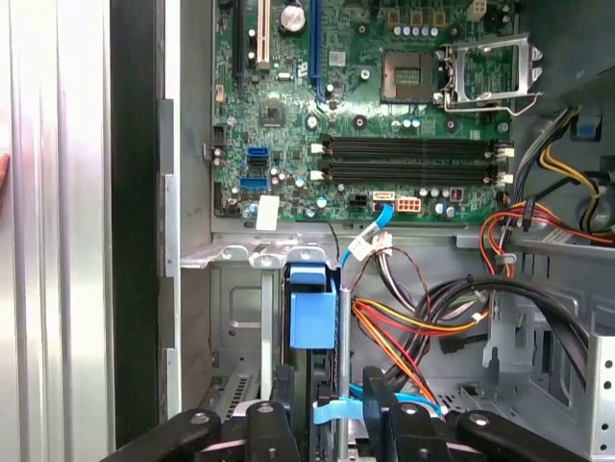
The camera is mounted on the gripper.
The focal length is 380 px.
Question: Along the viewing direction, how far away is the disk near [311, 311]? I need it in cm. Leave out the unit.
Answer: 17.7

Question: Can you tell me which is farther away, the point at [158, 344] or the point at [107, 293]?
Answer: point at [107, 293]

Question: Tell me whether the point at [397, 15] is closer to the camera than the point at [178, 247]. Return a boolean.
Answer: False

